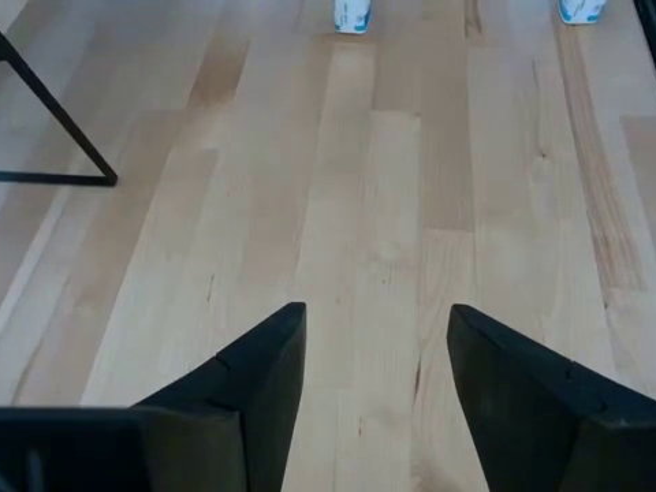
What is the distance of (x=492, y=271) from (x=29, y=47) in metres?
0.562

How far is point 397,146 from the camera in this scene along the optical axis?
0.411 meters

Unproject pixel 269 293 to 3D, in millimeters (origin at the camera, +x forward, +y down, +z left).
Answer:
(350, 37, 46)

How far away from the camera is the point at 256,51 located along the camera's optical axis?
0.487 meters

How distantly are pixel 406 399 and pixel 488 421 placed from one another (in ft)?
0.771

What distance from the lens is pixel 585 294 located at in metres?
0.330

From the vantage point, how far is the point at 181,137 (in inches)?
17.12

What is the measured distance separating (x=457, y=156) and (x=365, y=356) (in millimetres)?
202

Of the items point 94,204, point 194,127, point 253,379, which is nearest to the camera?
point 253,379

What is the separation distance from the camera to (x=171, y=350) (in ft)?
1.094

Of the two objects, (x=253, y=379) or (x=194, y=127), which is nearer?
(x=253, y=379)

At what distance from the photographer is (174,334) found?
33.9 centimetres

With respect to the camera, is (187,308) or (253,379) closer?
(253,379)

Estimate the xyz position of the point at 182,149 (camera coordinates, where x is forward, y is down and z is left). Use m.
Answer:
(0.427, -0.092, 0.139)

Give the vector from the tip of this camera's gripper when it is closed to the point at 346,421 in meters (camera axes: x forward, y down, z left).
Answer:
(0.191, 0.100, 0.000)

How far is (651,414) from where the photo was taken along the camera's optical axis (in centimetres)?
5.5

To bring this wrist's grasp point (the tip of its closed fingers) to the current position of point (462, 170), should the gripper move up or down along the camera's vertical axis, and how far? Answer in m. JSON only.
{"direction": "up", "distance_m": 0.088}

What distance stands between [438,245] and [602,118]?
8.45 inches

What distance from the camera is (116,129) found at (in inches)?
17.54

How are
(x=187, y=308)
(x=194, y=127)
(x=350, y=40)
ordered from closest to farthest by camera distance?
1. (x=187, y=308)
2. (x=194, y=127)
3. (x=350, y=40)

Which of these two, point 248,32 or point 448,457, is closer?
point 448,457

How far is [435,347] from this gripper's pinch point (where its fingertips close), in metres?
0.227

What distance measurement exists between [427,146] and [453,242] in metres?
0.102

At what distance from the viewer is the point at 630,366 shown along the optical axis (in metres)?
0.302

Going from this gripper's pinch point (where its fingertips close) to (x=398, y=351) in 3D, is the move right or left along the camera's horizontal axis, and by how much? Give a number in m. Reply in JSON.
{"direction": "right", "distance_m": 0.038}

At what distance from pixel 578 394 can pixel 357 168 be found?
353 millimetres

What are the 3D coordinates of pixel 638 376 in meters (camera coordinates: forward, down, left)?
(0.299, 0.091, -0.217)
